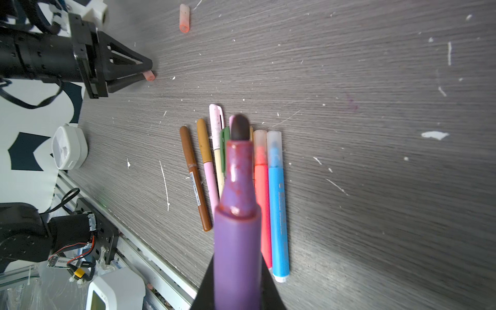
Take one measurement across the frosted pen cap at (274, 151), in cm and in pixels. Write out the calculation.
True size ≈ 3.5 cm
Opposite edges: (273, 130), (275, 167)
Size in pixels = sqrt((275 - 273)^2 + (167 - 130)^2) = 37 px
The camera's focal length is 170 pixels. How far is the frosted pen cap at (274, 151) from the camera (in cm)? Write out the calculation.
Distance from the camera = focal length * true size / size in pixels = 170 * 3.5 / 37 = 16.1 cm
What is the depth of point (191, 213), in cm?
23.7
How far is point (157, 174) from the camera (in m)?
0.29
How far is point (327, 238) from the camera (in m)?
0.15
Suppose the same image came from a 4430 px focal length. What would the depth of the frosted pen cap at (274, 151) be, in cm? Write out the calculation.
Distance from the camera = focal length * true size / size in pixels = 4430 * 3.5 / 37 = 419.1 cm
